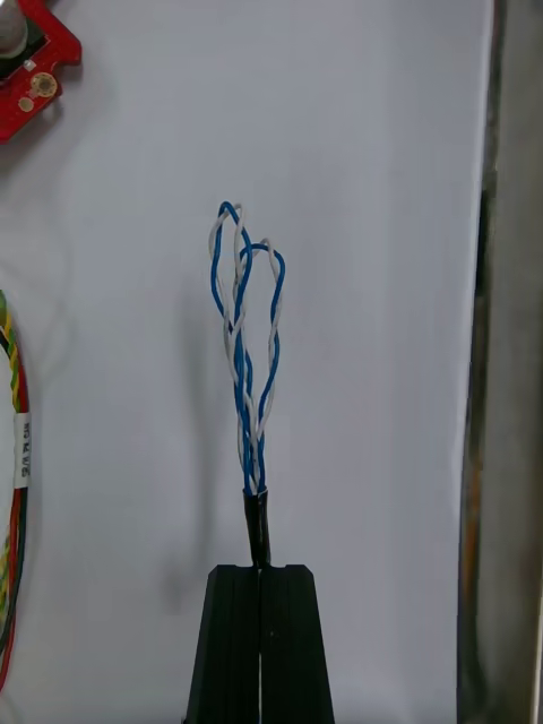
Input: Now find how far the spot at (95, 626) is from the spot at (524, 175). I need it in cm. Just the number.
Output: 19.9
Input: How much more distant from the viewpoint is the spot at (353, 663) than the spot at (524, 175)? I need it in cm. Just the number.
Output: 3.2
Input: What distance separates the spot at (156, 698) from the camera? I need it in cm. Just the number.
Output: 15.7
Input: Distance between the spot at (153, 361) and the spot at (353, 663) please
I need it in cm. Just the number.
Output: 13.4
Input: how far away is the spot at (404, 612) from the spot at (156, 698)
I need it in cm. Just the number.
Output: 9.4
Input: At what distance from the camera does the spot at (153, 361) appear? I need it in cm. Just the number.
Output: 13.6
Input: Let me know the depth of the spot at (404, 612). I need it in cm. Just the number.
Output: 16.3
